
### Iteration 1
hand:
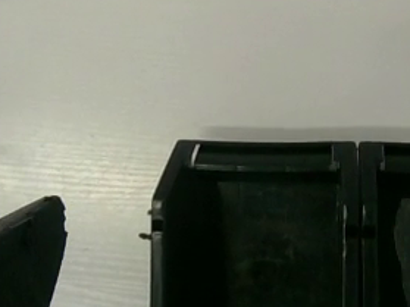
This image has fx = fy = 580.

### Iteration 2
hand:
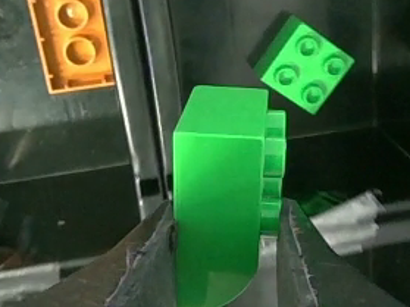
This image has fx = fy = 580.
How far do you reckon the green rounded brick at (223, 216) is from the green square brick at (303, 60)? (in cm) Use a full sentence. distance from the green rounded brick at (223, 216) to the green square brick at (303, 60) is roughly 13.8cm
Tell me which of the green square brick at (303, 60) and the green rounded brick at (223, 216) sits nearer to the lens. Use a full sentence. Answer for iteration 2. Between the green rounded brick at (223, 216) and the green square brick at (303, 60), the nearer to the camera turns out to be the green rounded brick.
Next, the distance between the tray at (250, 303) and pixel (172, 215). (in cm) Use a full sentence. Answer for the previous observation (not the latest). The vector from the tray at (250, 303) to pixel (172, 215) has a length of 9.8cm.
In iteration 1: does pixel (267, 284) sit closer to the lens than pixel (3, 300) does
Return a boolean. False
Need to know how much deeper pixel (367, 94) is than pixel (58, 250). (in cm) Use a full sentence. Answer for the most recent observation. The additional distance from the camera to pixel (367, 94), beyond pixel (58, 250), is 6.0cm.
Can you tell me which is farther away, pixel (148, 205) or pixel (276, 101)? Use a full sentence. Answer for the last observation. Of pixel (148, 205) and pixel (276, 101), the one with the larger depth is pixel (276, 101).
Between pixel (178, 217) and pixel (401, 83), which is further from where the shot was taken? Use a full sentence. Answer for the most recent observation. Seen from the camera, of pixel (401, 83) and pixel (178, 217) the further one is pixel (401, 83).
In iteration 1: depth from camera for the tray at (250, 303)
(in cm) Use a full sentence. The tray at (250, 303) appears at a camera distance of 40.1cm.
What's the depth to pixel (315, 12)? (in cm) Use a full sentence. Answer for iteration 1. Pixel (315, 12) lies at roughly 41.3cm from the camera.
